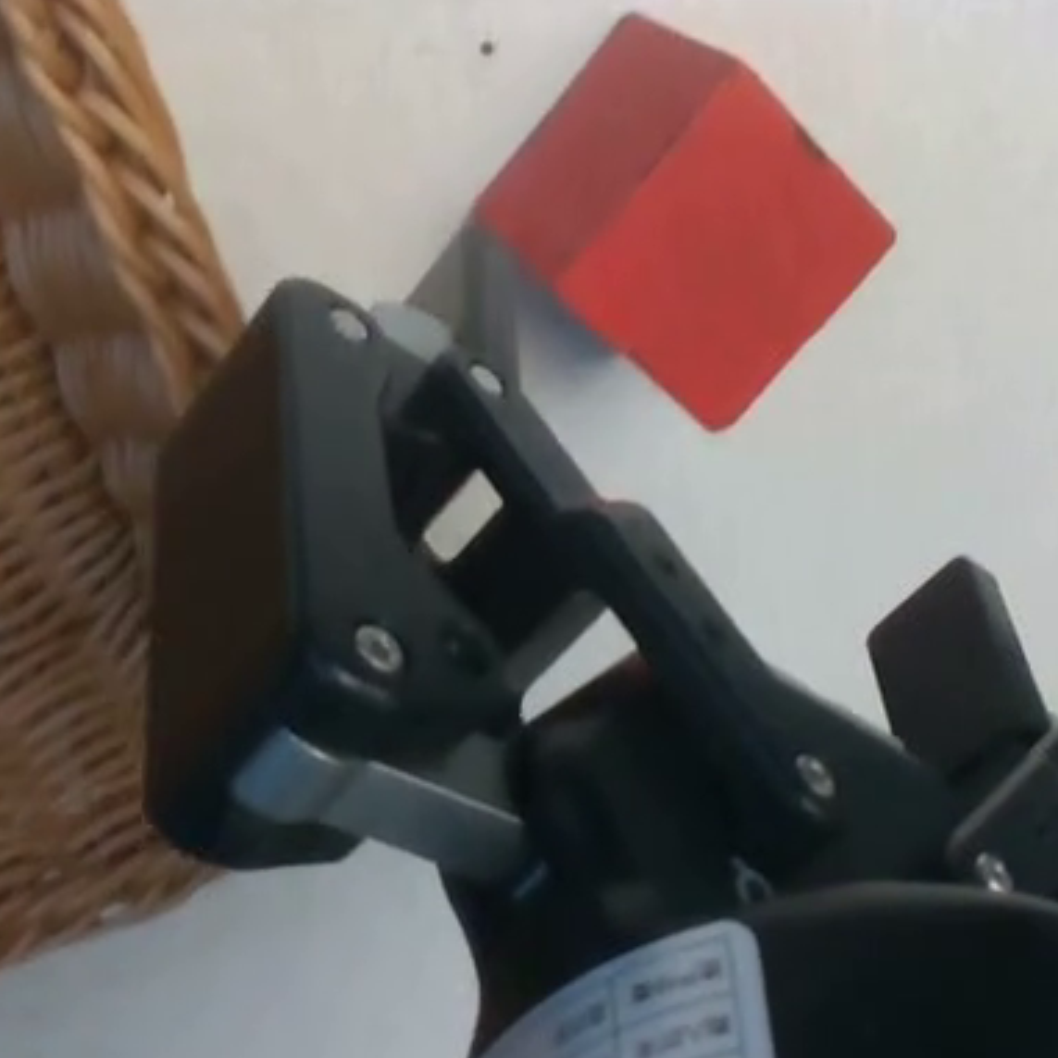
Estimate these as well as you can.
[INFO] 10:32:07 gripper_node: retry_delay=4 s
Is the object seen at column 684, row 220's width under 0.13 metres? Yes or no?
yes
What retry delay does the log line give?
4 s
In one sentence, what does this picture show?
It shows a close view of a black gripper over a white surface, with a red block ahead of it and a woven basket beside it.
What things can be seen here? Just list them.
A red block, a wicker basket and a black gripper.
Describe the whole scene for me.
A black robotic gripper with metal screws reaches over a pale, plain surface. A red block lies near the top, and a brown woven basket fills the left side. Part of a white printed label shows on the gripper at the bottom.
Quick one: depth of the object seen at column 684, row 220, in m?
0.30 metres
